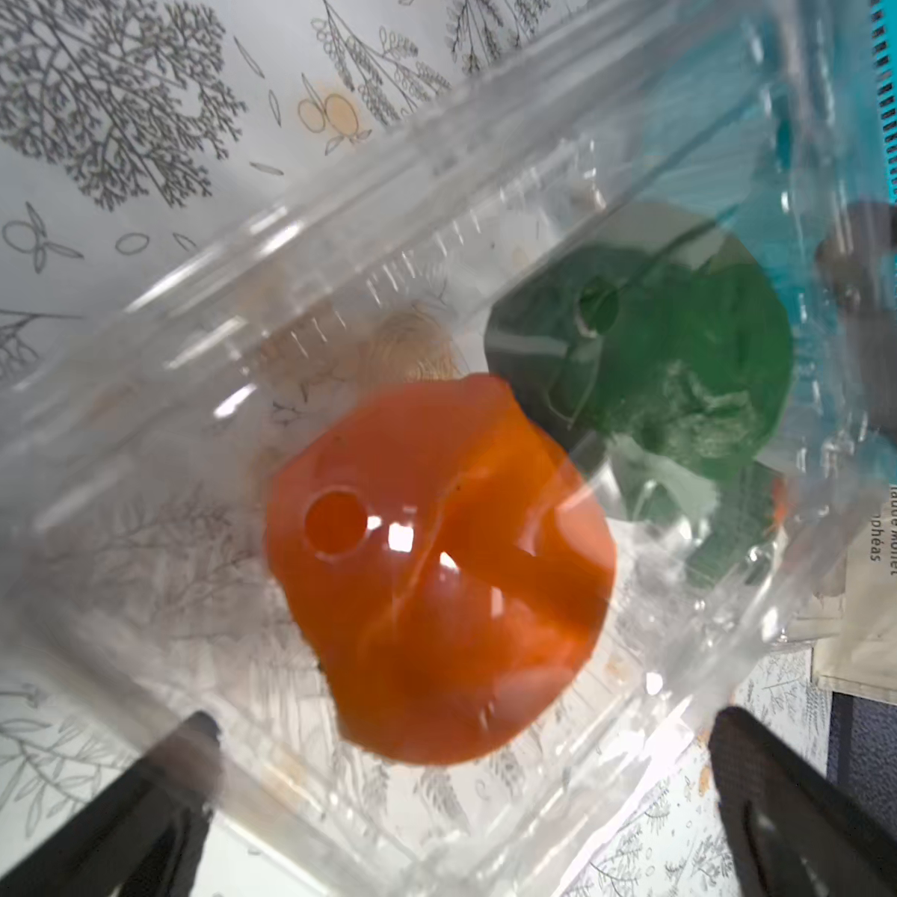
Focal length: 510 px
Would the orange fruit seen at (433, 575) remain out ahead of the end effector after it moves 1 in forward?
no
